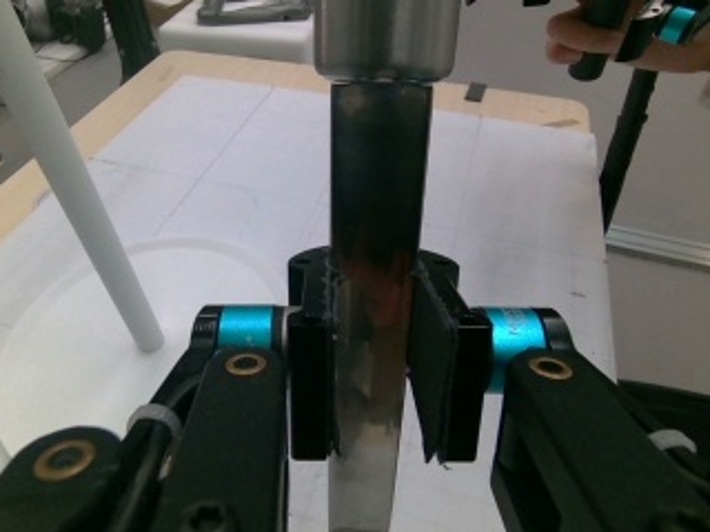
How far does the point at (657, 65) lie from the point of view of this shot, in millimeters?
It's about 364 mm away.
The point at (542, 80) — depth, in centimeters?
About 198.3 cm.
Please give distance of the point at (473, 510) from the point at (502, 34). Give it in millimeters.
About 2442 mm.
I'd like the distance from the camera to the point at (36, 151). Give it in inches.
About 8.1 in from the camera.
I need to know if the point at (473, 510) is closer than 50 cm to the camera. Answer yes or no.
Yes
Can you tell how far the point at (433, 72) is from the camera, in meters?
The point at (433, 72) sits about 0.076 m away.
